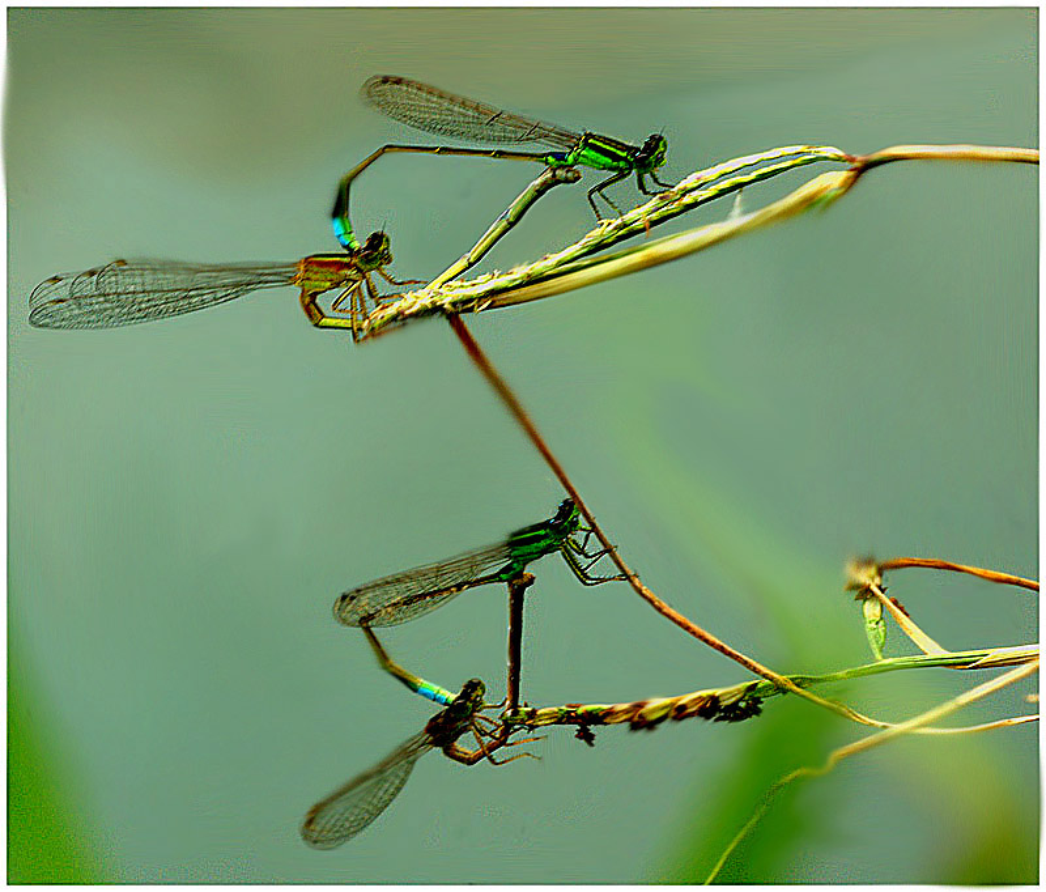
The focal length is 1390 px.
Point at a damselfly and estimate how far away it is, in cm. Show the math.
Position in the image: (209, 288)
Edge pixels: (29, 301), (405, 283)
Size in the image = √((405 - 29)² + (301 - 283)²) = 376 px
True size ≈ 2.6 cm
Depth = focal length × true size / size in the image = 1390 × 2.6 / 376 = 9.6 cm
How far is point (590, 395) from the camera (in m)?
0.099
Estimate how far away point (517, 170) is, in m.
0.096
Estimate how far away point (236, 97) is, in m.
0.100
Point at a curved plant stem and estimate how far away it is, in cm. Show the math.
Position in the image: (612, 551)
Edge pixels: (447, 319), (863, 723)
Size in the image = √((863 - 447)² + (723 - 319)²) = 580 px
True size ≈ 3.6 cm
Depth = focal length × true size / size in the image = 1390 × 3.6 / 580 = 8.6 cm
